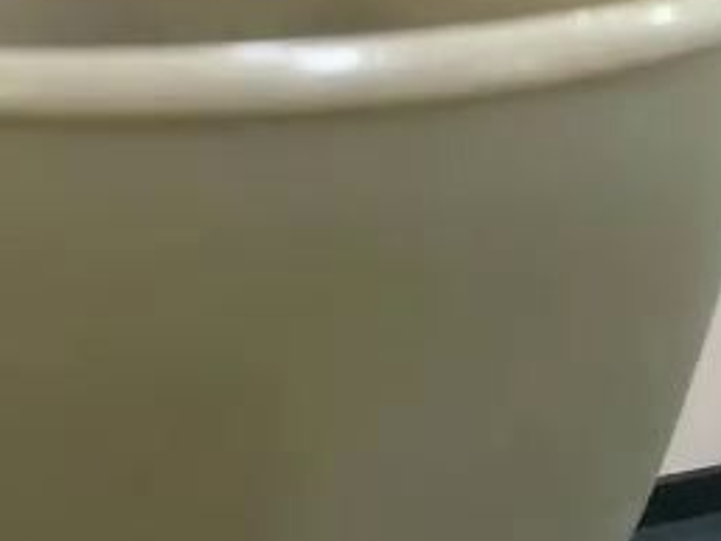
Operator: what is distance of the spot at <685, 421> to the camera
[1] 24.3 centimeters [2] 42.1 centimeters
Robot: 2
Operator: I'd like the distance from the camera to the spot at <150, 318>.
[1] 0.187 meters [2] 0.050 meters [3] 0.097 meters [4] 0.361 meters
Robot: 2
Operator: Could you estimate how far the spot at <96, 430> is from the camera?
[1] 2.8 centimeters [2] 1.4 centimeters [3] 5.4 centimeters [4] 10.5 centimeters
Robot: 3
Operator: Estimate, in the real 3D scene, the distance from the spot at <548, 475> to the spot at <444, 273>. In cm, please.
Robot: 2.1 centimeters
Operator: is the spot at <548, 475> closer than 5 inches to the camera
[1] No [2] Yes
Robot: 2
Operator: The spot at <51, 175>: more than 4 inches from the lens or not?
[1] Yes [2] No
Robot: 2
